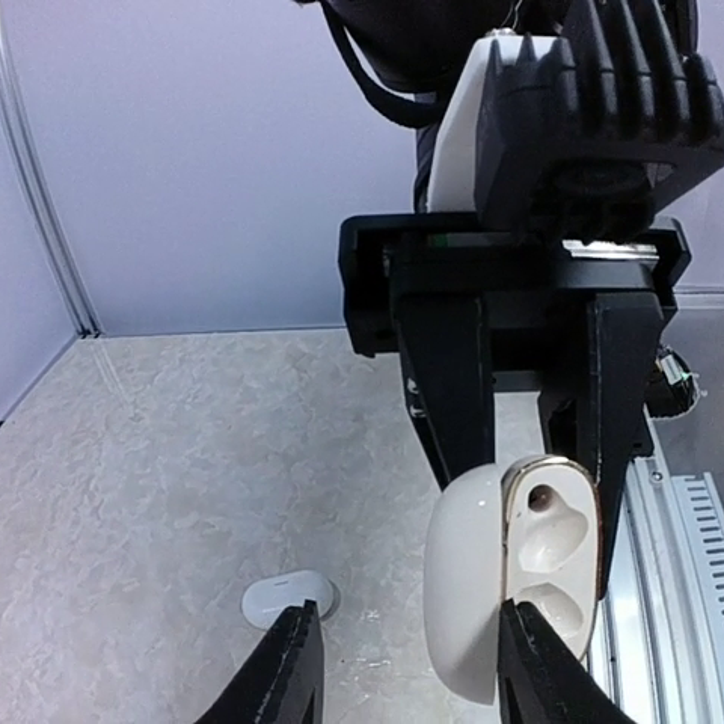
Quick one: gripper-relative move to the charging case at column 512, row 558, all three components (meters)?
right 0.020 meters, up 0.010 meters and forward 0.009 meters

